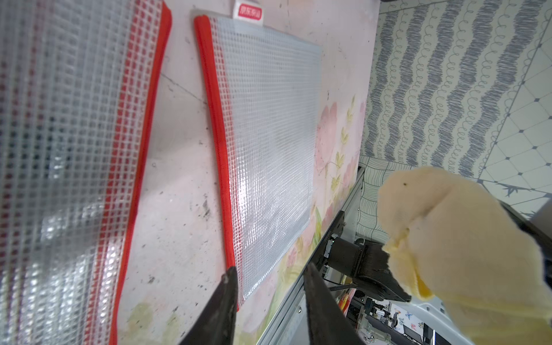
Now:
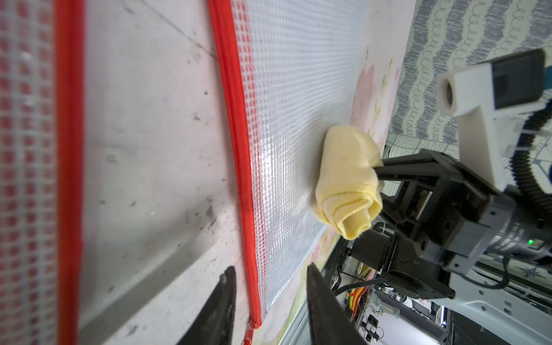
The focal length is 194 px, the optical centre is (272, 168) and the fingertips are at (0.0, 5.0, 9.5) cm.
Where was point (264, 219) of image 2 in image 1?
[239, 216]
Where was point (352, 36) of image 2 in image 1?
[310, 83]
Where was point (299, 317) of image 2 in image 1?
[280, 315]
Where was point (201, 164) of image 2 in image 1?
[201, 171]
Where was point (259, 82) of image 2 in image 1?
[236, 120]
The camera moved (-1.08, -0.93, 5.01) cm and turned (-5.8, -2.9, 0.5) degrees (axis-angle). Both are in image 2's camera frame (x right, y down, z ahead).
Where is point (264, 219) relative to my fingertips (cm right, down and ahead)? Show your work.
In image 1: (239, 216)
Lens distortion: small, but non-square pixels can throw off triangulation
Estimated depth ≈ 13.4 cm
Right of the camera ≈ -0.6 cm
Down from the camera ≈ 3.3 cm
Offset = (right, down, depth) - fingertips = (-0.6, 3.3, 13.4) - (0.0, 5.0, 9.5) = (-0.6, -1.7, 3.9) cm
Between the fingers? no
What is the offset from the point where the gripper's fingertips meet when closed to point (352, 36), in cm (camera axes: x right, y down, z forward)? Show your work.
In image 1: (310, 83)
Lens distortion: small
With the camera's turn undone = (310, 83) rotated by (5.8, 2.9, -0.5) degrees = (322, 57)
Disparity in x = 322 - 352 = -30 px
Pixels from centre = 322 - 272 = 50 px
Depth = (focal length · move right - pixels from centre · move ahead) / disparity = (194 · (-1.08) - 50 · 5.01) / (-30) = (-209.52 - 250.5) / (-30) = -460.02 / (-30) = 15.3 cm
Right of the camera ≈ 6.3 cm
Down from the camera ≈ -9.8 cm
Offset = (right, down, depth) - fingertips = (6.3, -9.8, 15.3) - (0.0, 5.0, 9.5) = (6.3, -14.8, 5.8) cm
Between the fingers? no
